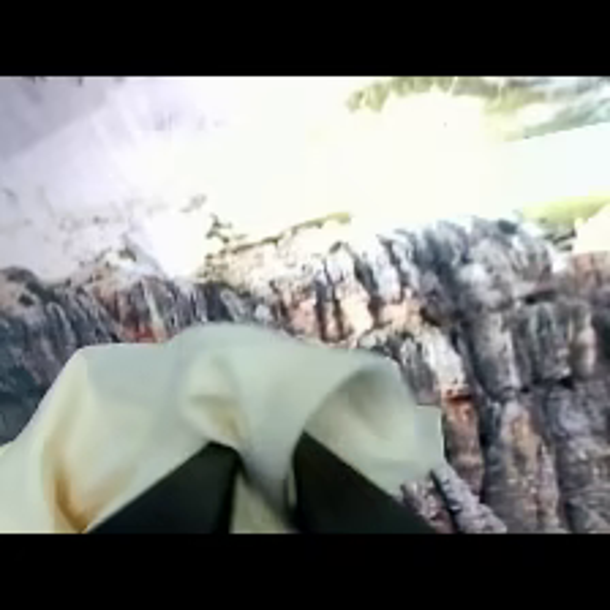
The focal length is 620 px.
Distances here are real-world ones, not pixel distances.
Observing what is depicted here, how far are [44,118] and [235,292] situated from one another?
156mm

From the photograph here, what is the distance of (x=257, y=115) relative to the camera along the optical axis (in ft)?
1.092

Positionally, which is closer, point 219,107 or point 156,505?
point 156,505

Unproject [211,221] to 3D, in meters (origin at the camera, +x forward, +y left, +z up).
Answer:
(0.342, 0.030, 0.065)

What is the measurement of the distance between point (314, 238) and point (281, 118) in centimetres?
6.6

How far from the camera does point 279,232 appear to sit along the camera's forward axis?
33.2 centimetres

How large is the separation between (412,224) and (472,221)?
2.9 cm

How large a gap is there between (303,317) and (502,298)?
9.8 cm

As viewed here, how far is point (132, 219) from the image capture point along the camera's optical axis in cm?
35.4

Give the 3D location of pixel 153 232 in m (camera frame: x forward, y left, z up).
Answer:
(0.351, 0.062, 0.060)

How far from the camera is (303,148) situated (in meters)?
0.327

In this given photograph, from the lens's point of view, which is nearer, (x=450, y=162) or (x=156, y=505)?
(x=156, y=505)

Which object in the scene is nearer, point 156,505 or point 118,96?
point 156,505

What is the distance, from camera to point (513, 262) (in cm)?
30.0

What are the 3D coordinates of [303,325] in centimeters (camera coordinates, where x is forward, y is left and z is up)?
(32.7, -2.0, 0.8)

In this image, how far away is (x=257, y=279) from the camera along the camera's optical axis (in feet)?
1.100

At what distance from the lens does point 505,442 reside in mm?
301

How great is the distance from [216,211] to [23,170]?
0.125 meters

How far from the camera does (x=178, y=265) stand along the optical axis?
0.347m

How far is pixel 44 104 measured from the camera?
36.6 cm
